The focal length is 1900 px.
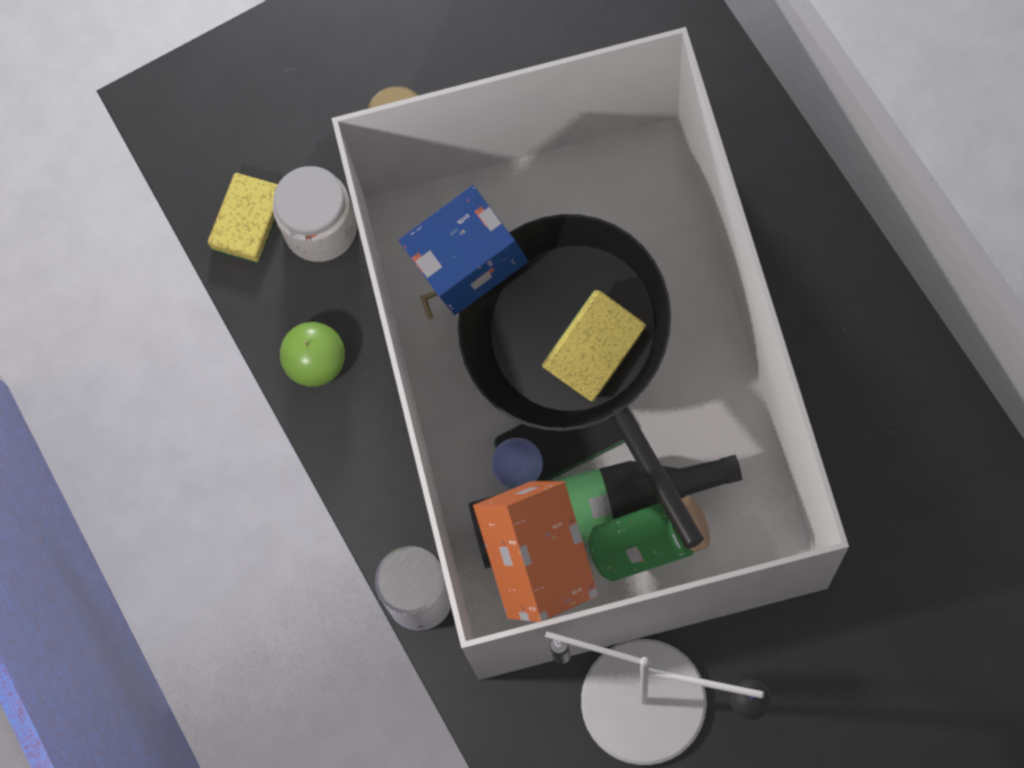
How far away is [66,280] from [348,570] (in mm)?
662

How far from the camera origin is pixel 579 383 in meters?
2.058

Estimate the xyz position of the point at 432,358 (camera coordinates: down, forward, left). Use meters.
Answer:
(-0.030, 2.216, 0.093)

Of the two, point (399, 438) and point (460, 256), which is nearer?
point (460, 256)

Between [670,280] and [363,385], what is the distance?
1.244ft

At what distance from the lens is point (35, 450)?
2891 millimetres

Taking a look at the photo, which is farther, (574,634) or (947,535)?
(947,535)

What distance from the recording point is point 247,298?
2.255 meters

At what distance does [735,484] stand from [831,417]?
136 millimetres

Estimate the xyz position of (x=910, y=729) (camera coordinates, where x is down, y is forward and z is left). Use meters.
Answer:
(0.375, 2.061, -0.432)

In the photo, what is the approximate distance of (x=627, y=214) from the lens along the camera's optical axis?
7.394 feet

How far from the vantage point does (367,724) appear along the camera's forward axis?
2.783 metres

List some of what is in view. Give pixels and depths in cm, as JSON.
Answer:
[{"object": "battery", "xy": [560, 651], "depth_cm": 184.9}, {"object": "box", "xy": [463, 250], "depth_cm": 203.0}]

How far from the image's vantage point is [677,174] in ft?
7.430

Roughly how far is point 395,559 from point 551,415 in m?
0.233

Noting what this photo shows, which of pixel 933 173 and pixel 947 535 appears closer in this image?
pixel 947 535

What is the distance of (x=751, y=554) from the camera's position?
2.125 metres

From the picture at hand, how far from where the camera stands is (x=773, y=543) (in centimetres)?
212.7
